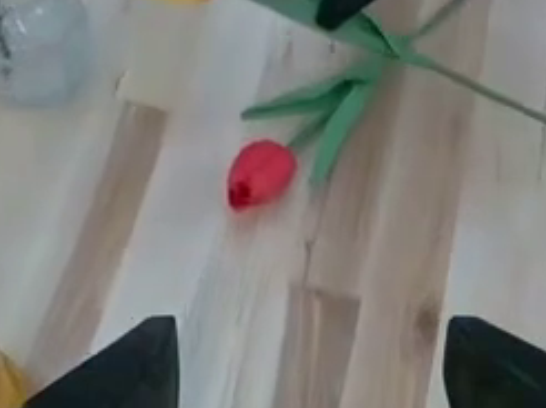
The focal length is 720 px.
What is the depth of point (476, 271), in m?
0.41
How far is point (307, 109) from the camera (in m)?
0.44
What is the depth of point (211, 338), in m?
0.38
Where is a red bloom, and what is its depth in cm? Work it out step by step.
Location: (267, 165)
Edges: (243, 209), (276, 143)
Span in the image = √((276 - 243)² + (209 - 143)²) = 74 px
True span ≈ 4.1 cm
Distance from the camera = focal length × true span / span in the image = 720 × 4.1 / 74 = 39.9 cm
